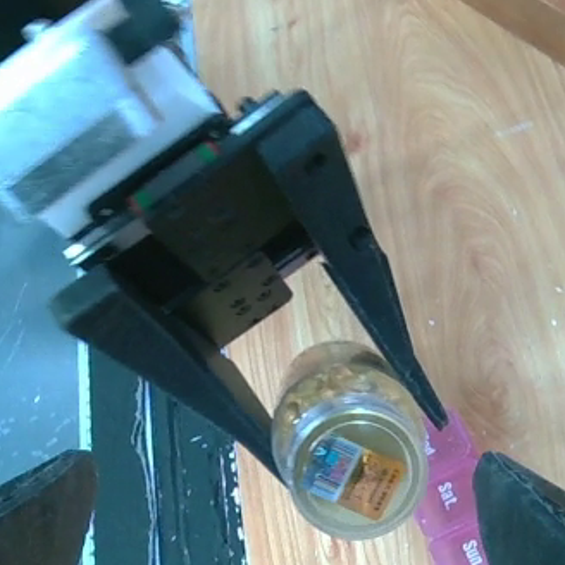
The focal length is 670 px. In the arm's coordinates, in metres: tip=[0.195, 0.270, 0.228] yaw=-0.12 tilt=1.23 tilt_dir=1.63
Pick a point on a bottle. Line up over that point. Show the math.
Bottle: pixel (345, 428)
Going straight down, the gripper lands at: (356, 495)
Offset right in the picture ≈ 0.001 m
Offset up in the picture ≈ 0.017 m
Picture right, in the arm's axes = (cos(yaw), sin(yaw)) = (cos(-0.12), sin(-0.12)) = (0.993, -0.120)
Picture up, in the arm's axes = (-sin(yaw), cos(yaw)) = (0.120, 0.993)
Move = offset right × picture right + offset up × picture up = 0.001 × (0.993, -0.120) + 0.017 × (0.120, 0.993) = (0.003, 0.017) m
New position = tip + move = (0.195, 0.270) + (0.003, 0.017) = (0.198, 0.287) m
Length of the move = √(0.003² + 0.017²) = 0.017 m
Lined up before the move (within 0.02 m)? 0.017 < 0.02, so yes
